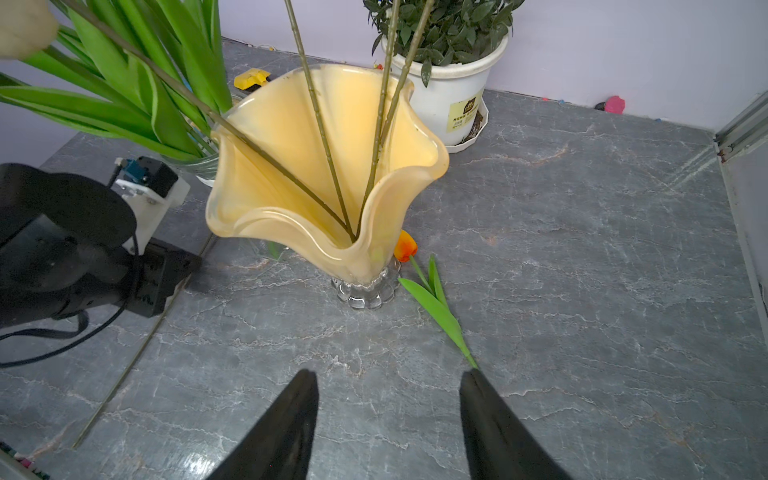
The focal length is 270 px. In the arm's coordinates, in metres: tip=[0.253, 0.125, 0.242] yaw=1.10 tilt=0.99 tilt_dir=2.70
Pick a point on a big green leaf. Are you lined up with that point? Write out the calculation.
Big green leaf: at (436, 309)
Where the gripper would land, going straight down: (395, 395)
Offset right in the image ~ 0.048 m
Offset up in the image ~ 0.084 m
Image right, in the arm's axes = (cos(yaw), sin(yaw)) = (cos(1.10), sin(1.10)) = (0.454, 0.891)
Image up, in the arm's axes = (-sin(yaw), cos(yaw)) = (-0.891, 0.454)
Move = offset right * image right + offset up * image up = 0.048 * (0.454, 0.891) + 0.084 * (-0.891, 0.454) = (-0.053, 0.081) m
Goal = tip + move = (0.253, 0.125) + (-0.053, 0.081) = (0.200, 0.206) m
Distance to move = sqrt((-0.053)**2 + 0.081**2) = 0.097 m
Lined up (within 0.02 m)? 0.097 >= 0.02, so no
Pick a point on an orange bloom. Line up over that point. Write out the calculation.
Orange bloom: at (406, 249)
Where the gripper would land, going straight down: (395, 395)
Offset right in the image ~ 0.015 m
Offset up in the image ~ 0.154 m
Image right, in the arm's axes = (cos(yaw), sin(yaw)) = (cos(1.10), sin(1.10)) = (0.454, 0.891)
Image up, in the arm's axes = (-sin(yaw), cos(yaw)) = (-0.891, 0.454)
Move = offset right * image right + offset up * image up = 0.015 * (0.454, 0.891) + 0.154 * (-0.891, 0.454) = (-0.130, 0.083) m
Goal = tip + move = (0.253, 0.125) + (-0.130, 0.083) = (0.123, 0.208) m
Distance to move = sqrt((-0.130)**2 + 0.083**2) = 0.154 m
Lined up before moving (within 0.02 m)? 0.154 >= 0.02, so no
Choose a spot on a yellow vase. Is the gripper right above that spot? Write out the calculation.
Yellow vase: at (268, 219)
Where the gripper would land, going straight down: (395, 395)
Offset right in the image ~ -0.061 m
Offset up in the image ~ 0.070 m
Image right, in the arm's axes = (cos(yaw), sin(yaw)) = (cos(1.10), sin(1.10)) = (0.454, 0.891)
Image up, in the arm's axes = (-sin(yaw), cos(yaw)) = (-0.891, 0.454)
Move = offset right * image right + offset up * image up = -0.061 * (0.454, 0.891) + 0.070 * (-0.891, 0.454) = (-0.090, -0.023) m
Goal = tip + move = (0.253, 0.125) + (-0.090, -0.023) = (0.163, 0.102) m
Distance to move = sqrt((-0.090)**2 + (-0.023)**2) = 0.093 m
Lined up (within 0.02 m)? 0.093 >= 0.02, so no
